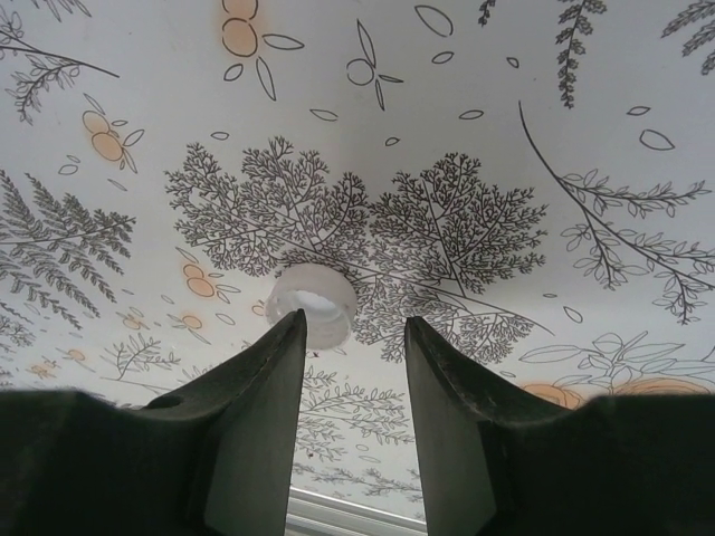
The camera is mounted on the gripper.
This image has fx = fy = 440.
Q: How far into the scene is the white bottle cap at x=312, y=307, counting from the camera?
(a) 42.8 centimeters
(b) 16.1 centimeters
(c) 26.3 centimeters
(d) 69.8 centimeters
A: b
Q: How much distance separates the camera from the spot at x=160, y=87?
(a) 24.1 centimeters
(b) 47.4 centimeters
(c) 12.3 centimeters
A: c
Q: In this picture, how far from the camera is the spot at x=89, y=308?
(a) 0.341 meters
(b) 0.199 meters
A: b
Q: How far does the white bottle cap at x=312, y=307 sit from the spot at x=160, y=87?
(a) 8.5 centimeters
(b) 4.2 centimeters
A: a
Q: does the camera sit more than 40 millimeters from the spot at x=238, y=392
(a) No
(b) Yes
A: b
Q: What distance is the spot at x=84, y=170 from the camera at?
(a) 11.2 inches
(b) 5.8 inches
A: b
